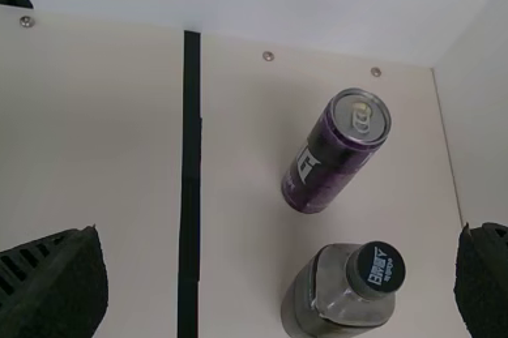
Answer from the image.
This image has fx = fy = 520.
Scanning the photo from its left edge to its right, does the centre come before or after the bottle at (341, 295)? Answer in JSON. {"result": "before"}
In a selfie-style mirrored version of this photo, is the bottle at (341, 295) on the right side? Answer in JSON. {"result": "no"}
